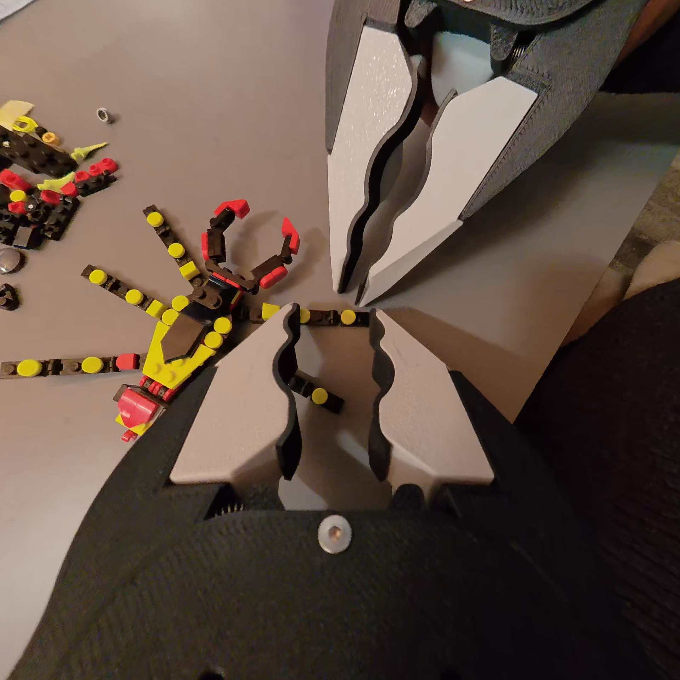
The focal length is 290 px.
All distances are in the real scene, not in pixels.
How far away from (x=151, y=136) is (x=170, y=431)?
0.683ft

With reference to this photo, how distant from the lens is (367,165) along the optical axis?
0.117 m

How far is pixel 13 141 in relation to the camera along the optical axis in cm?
16.8

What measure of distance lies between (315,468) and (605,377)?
0.148 meters

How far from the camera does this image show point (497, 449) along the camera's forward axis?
69 millimetres

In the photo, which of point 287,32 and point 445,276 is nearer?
point 445,276

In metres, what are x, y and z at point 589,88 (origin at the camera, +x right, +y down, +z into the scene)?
(0.073, -0.074, 0.084)

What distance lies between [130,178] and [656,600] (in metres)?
0.309

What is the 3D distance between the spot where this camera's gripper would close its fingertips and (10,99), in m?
0.265

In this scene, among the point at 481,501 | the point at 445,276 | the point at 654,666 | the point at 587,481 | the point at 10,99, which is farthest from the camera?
the point at 10,99

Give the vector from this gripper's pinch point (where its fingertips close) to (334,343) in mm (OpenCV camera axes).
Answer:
(-3, 16, 4)

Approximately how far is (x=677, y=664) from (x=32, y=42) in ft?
1.495

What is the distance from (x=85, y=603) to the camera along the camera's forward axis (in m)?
0.045

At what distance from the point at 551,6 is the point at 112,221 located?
8.50 inches

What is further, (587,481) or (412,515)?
(587,481)

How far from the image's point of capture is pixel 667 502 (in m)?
0.102

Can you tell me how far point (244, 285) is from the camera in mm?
143

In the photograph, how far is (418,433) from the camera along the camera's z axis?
7.3cm

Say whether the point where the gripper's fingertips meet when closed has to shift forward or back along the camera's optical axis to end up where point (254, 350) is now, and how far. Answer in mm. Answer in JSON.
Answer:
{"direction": "back", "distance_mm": 50}

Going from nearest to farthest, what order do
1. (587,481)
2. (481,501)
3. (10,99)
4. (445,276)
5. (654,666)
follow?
(481,501) → (654,666) → (587,481) → (445,276) → (10,99)

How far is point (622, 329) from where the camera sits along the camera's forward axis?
6.00 inches

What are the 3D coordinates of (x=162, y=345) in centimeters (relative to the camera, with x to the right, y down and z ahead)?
(-8.1, 0.2, 13.1)

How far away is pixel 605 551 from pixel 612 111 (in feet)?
0.895

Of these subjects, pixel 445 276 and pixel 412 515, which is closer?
pixel 412 515

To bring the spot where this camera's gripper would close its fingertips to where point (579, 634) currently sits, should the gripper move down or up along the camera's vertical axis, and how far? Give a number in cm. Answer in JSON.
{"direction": "down", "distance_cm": 5.6}

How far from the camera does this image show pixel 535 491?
2.39 inches

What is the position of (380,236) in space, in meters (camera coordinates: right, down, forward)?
(0.024, -0.063, 0.173)
